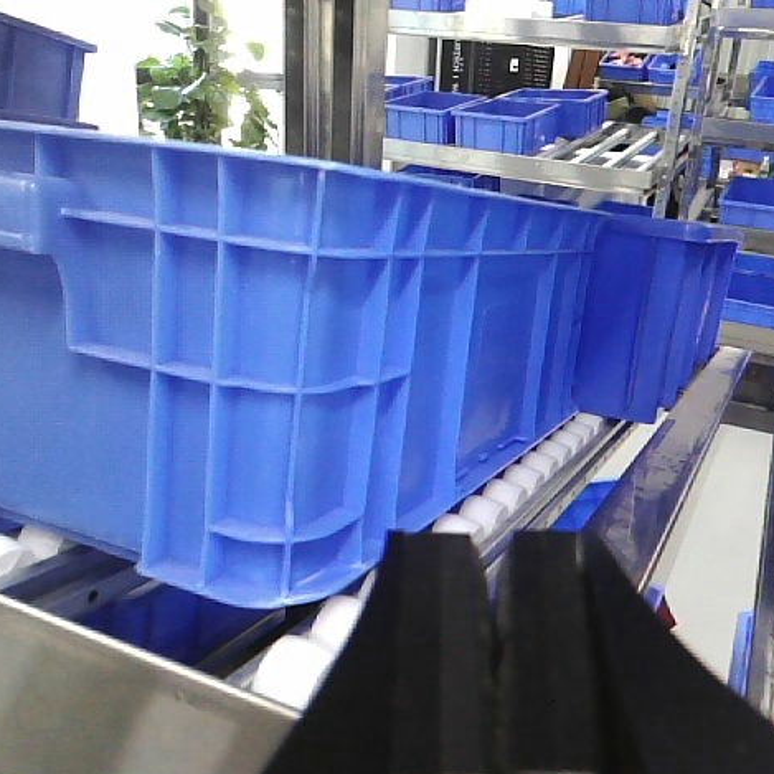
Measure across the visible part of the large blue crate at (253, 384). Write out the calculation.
Real span ≈ 16.3 cm
Endpoints: (225, 599), (283, 157)
Apparent span = √((283 - 225)² + (599 - 157)²) = 446 px
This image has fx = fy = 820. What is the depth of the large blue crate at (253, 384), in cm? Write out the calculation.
Distance from the camera = focal length × real span / apparent span = 820 × 16.3 / 446 = 30.0 cm
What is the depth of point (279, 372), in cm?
29.8
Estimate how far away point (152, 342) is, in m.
0.304
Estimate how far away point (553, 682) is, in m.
0.084
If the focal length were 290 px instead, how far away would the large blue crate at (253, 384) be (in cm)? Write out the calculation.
Distance from the camera = focal length × real span / apparent span = 290 × 16.3 / 446 = 10.6 cm
